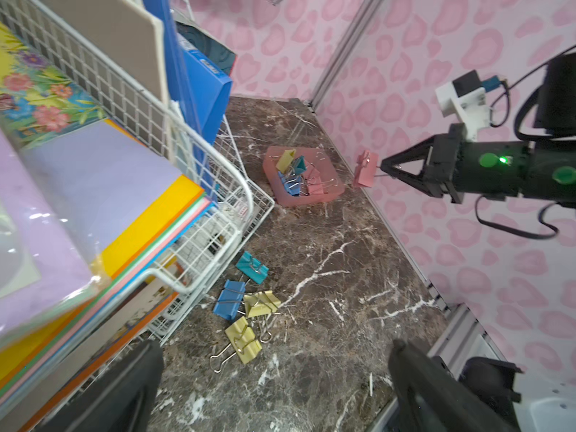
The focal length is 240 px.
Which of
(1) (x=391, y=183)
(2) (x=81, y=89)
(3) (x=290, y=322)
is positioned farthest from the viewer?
(1) (x=391, y=183)

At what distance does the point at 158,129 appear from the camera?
17.4 centimetres

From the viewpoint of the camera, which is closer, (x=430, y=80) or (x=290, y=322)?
(x=290, y=322)

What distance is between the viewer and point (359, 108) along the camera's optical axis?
0.770m

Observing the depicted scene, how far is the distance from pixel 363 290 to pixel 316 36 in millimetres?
623

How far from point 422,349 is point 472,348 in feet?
0.574

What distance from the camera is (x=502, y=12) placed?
0.505 metres

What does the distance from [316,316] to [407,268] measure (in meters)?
0.316

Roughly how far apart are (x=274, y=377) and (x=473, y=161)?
36.0 centimetres

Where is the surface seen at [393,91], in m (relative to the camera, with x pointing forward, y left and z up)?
(0.687, -0.292, 0.325)

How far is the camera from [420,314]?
55.5cm

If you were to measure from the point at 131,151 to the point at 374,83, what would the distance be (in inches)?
28.69

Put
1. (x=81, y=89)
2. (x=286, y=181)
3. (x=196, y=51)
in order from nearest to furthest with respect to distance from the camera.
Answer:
1. (x=81, y=89)
2. (x=196, y=51)
3. (x=286, y=181)

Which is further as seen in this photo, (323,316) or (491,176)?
(323,316)

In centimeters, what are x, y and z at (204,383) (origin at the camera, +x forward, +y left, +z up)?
(30.1, 10.6, -19.9)

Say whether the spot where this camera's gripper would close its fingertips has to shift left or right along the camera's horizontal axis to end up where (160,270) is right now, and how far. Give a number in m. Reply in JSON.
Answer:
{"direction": "left", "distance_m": 0.076}

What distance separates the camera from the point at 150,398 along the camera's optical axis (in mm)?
84

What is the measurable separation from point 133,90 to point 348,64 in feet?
2.493

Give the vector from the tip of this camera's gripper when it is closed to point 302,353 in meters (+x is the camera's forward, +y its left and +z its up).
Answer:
(0.285, -0.026, -0.151)

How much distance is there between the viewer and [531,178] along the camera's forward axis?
0.827 ft

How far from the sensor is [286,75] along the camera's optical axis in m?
0.704

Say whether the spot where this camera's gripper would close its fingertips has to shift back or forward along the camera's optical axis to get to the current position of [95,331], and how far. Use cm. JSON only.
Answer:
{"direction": "forward", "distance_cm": 4.9}

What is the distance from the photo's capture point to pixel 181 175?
0.603 ft

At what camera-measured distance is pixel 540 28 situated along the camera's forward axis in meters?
0.475

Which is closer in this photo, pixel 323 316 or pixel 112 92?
pixel 112 92

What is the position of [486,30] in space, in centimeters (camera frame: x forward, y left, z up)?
(52.6, -41.5, 36.4)

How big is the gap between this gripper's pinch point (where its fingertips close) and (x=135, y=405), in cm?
5.0
